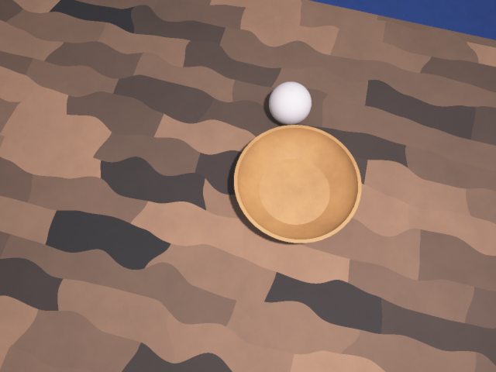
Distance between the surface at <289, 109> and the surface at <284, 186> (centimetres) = 10
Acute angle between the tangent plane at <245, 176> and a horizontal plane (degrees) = 50
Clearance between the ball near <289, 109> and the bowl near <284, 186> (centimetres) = 1
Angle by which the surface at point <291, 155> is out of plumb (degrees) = 55
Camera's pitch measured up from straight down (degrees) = 22
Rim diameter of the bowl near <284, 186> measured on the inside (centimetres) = 15
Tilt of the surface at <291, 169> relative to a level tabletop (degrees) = 0
